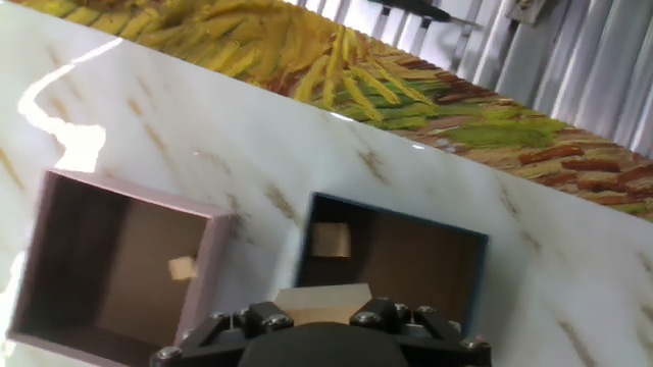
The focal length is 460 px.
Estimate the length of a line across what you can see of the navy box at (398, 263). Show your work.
True size ≈ 15.0 cm
Edge pixels: (305, 240), (479, 284)
Size in the image = √((479 - 305)² + (284 - 240)²) = 179 px
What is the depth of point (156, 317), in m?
0.444
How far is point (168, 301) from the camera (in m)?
0.444
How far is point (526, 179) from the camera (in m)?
0.438
